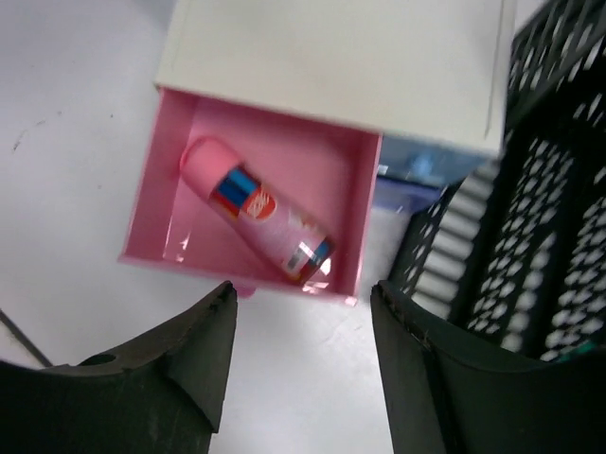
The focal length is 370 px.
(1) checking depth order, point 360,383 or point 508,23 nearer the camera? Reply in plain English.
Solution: I'd say point 508,23.
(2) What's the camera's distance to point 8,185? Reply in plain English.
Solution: Approximately 370mm.
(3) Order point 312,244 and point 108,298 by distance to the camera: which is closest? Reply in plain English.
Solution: Point 312,244 is the nearer one.
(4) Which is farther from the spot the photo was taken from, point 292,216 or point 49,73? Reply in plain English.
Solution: Point 49,73 is more distant.
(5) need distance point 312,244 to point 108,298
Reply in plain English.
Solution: Approximately 226mm.
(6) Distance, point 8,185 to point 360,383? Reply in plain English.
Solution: approx 402mm
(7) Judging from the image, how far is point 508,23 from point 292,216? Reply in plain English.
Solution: It comes to 200mm.
